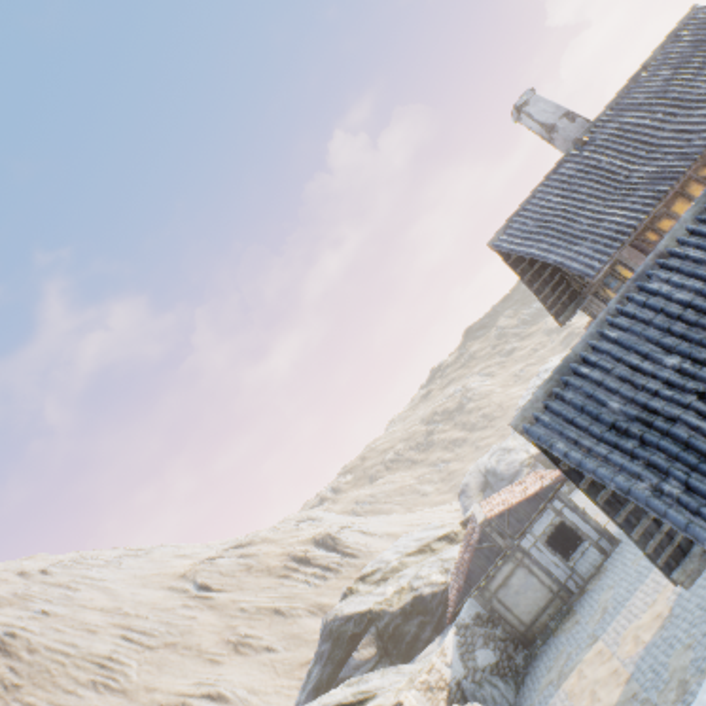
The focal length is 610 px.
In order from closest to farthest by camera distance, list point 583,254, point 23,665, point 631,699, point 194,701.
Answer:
point 583,254, point 631,699, point 194,701, point 23,665

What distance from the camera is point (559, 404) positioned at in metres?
7.49

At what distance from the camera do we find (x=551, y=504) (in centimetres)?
2766

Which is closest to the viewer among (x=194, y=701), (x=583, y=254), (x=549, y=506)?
(x=583, y=254)

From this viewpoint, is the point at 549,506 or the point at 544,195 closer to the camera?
the point at 544,195

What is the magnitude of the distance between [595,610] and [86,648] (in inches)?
2314

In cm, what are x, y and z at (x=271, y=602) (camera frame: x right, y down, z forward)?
(-875, 2520, 6625)

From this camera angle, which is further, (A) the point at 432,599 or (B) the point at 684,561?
(A) the point at 432,599

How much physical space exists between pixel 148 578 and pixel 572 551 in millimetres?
64970

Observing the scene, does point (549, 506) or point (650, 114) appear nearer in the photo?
point (650, 114)

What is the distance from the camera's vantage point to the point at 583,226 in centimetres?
1649

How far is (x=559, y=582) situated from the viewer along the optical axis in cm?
2715

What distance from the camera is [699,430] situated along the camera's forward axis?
6330mm

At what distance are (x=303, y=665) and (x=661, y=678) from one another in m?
44.5

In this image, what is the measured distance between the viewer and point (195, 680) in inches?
2247

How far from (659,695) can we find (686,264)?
42.1 ft

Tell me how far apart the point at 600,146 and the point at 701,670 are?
44.0ft

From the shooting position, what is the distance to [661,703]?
51.5 ft

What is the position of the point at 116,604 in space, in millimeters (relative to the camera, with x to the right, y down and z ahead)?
(-28092, 28878, 74009)

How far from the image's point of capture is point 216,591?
72.3 meters

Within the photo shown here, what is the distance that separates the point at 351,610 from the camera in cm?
3980

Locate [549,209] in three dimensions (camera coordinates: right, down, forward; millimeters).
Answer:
(5680, -4305, 17635)

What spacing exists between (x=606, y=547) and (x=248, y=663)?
41.6 meters
